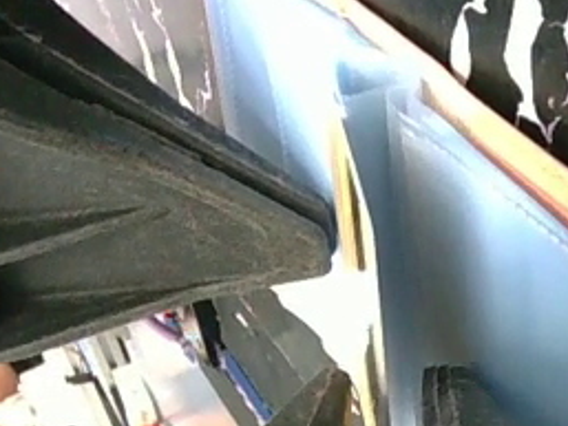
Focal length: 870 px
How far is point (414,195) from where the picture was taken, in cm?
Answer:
Its depth is about 13.9 cm.
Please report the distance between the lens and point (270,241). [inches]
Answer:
Roughly 7.0 in.
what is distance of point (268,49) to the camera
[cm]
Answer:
17.9 cm.
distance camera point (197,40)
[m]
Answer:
Around 0.251 m.
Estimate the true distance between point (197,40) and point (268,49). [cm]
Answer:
About 7.7 cm, straight-line.
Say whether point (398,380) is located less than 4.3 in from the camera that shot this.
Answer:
nope
